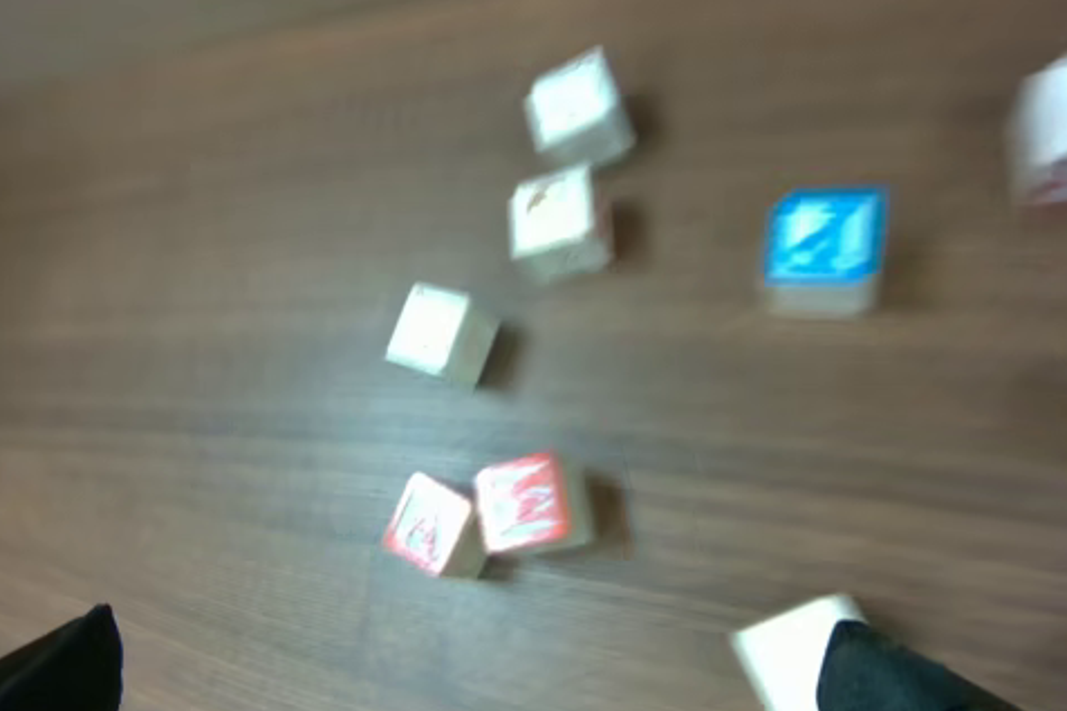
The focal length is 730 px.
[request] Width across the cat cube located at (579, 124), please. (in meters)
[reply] 0.036m
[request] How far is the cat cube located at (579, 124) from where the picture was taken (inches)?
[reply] 11.1in
